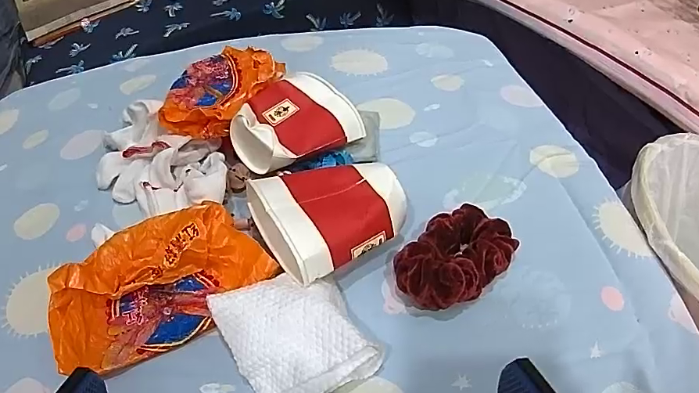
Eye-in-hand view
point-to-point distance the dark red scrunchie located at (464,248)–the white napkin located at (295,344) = 12.6 centimetres
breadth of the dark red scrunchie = 5.3 centimetres
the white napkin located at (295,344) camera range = 25.2 centimetres
